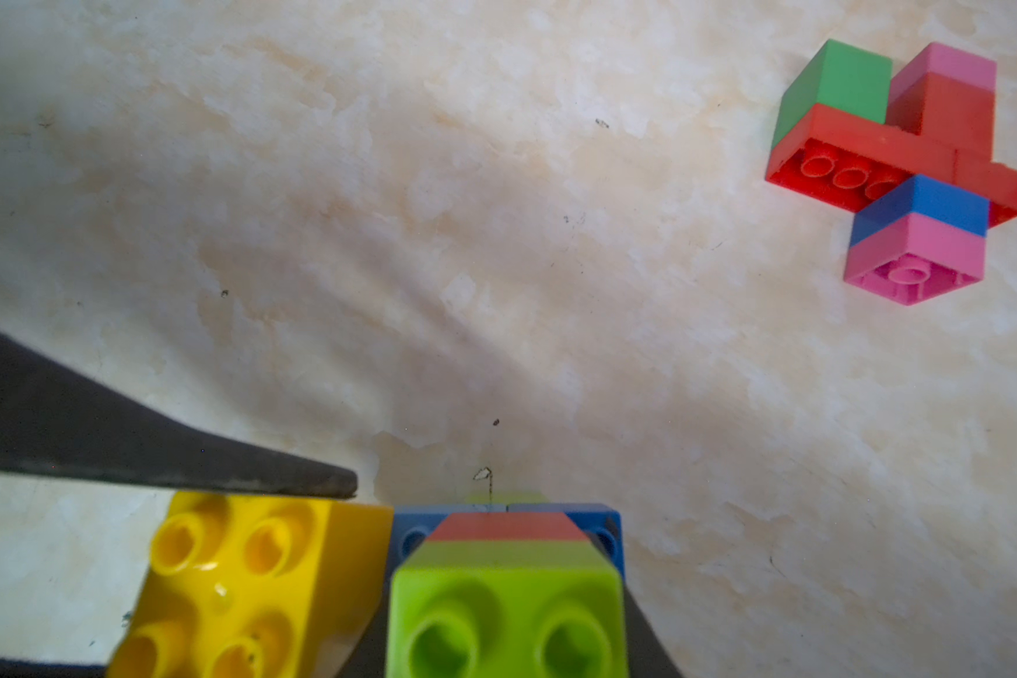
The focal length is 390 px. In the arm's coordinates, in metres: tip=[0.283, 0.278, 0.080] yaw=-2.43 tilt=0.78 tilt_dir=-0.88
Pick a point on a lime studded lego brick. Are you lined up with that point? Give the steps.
Lime studded lego brick: pixel (842, 81)
Spot straight below the gripper: (507, 524)
Error right in the picture ≈ 0.157 m
Error up in the picture ≈ 0.182 m
Picture right, in the arm's axes = (cos(yaw), sin(yaw)) = (cos(-2.43), sin(-2.43)) = (-0.757, -0.653)
Picture up, in the arm's axes = (-sin(yaw), cos(yaw)) = (0.653, -0.757)
Move = error right * picture right + error up * picture up = 0.157 * (-0.757, -0.653) + 0.182 * (0.653, -0.757) = (0.000, -0.240) m
New position = tip + move = (0.283, 0.278) + (0.000, -0.240) = (0.283, 0.038) m
Length of the move = sqrt(0.000^2 + (-0.240)^2) = 0.240 m
Lined up (within 0.02 m)? 0.240 >= 0.02, so no
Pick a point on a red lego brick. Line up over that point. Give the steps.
Red lego brick: pixel (842, 158)
Spot straight below the gripper: (507, 524)
Error right in the picture ≈ 0.157 m
Error up in the picture ≈ 0.150 m
Picture right, in the arm's axes = (cos(yaw), sin(yaw)) = (cos(-2.43), sin(-2.43)) = (-0.757, -0.653)
Picture up, in the arm's axes = (-sin(yaw), cos(yaw)) = (0.653, -0.757)
Move = error right * picture right + error up * picture up = 0.157 * (-0.757, -0.653) + 0.150 * (0.653, -0.757) = (-0.021, -0.216) m
New position = tip + move = (0.283, 0.278) + (-0.021, -0.216) = (0.262, 0.062) m
Length of the move = sqrt((-0.021)^2 + (-0.216)^2) = 0.217 m
Lined up before the move (within 0.02 m)? 0.217 >= 0.02, so no
